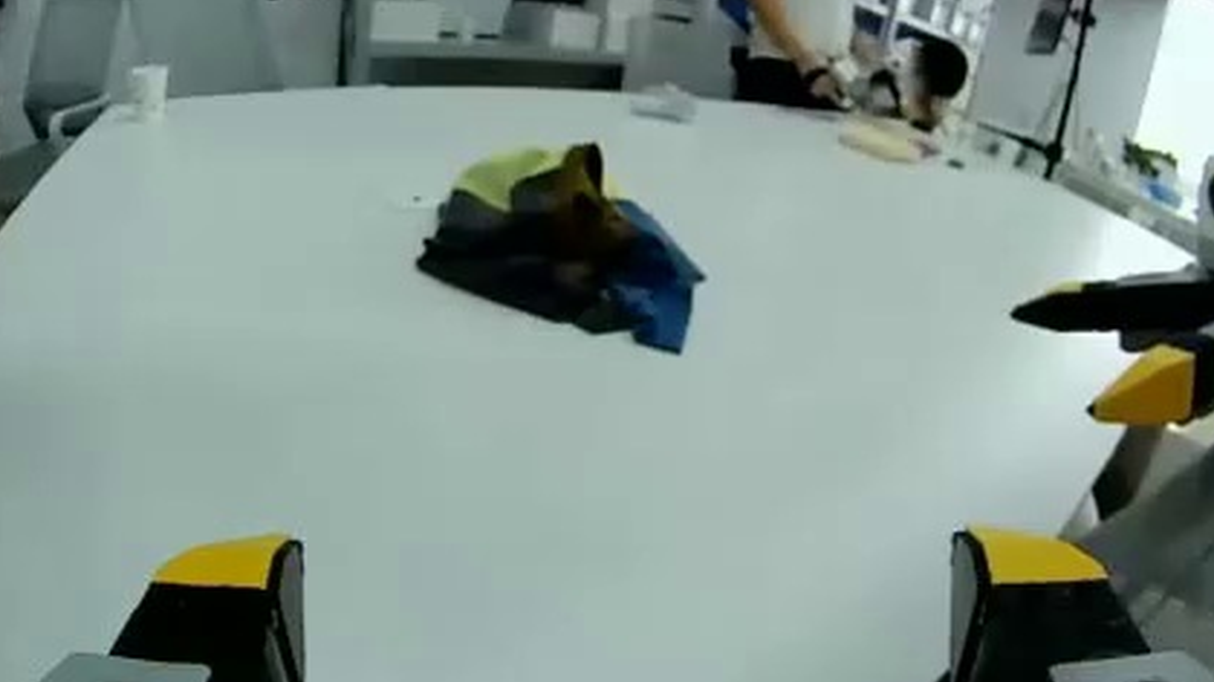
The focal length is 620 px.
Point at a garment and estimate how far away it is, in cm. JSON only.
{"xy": [536, 235], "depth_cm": 46.2}
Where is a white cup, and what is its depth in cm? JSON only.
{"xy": [151, 76], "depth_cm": 68.1}
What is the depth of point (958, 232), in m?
0.871
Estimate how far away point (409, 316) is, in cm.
41.1
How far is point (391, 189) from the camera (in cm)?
61.5
